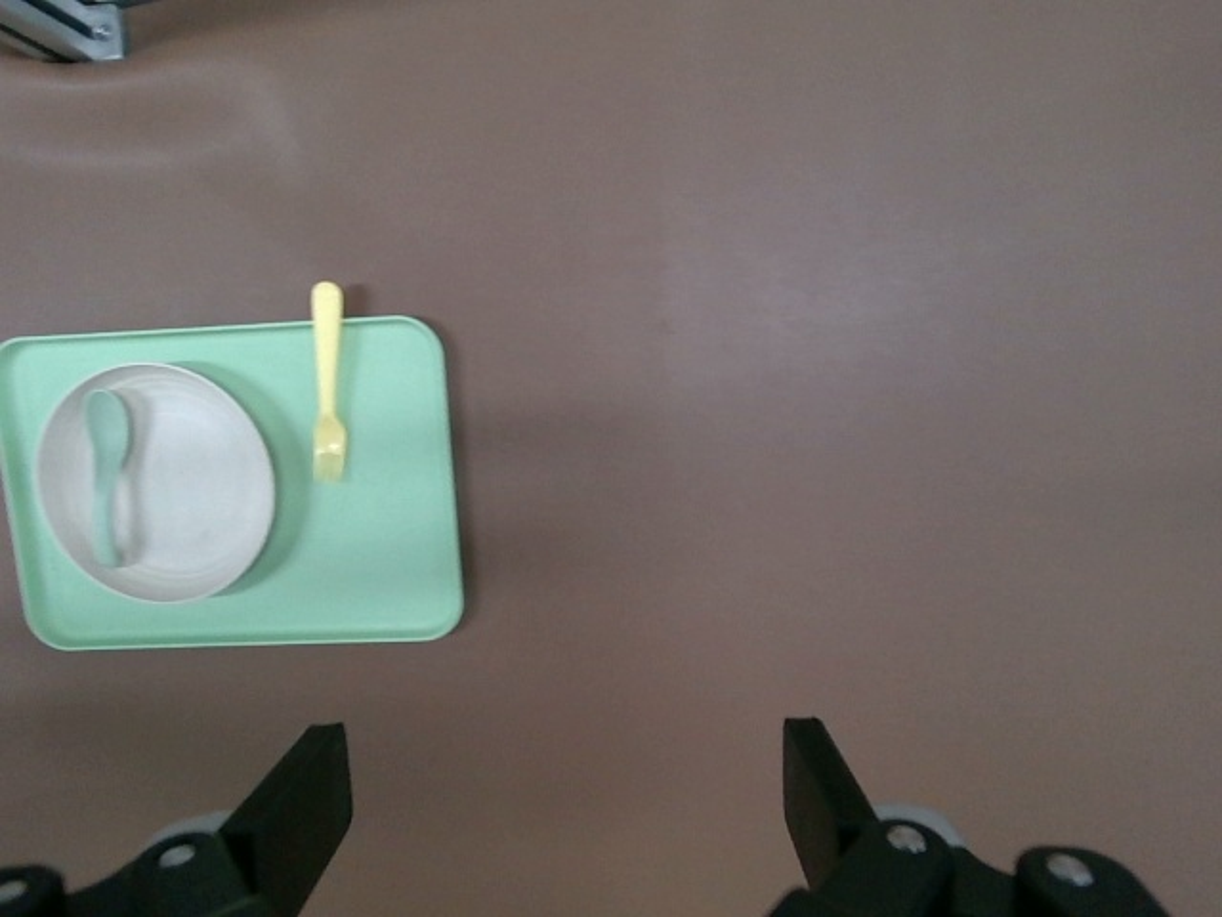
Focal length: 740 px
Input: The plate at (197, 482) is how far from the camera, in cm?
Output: It's about 61 centimetres away.
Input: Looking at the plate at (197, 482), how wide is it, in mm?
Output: Around 194 millimetres, I'd say.
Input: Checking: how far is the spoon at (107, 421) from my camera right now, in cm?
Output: It's roughly 59 centimetres from the lens.
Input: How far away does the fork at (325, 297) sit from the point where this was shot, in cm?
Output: Close to 56 centimetres.
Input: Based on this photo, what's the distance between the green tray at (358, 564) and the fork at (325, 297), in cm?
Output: They're about 22 centimetres apart.
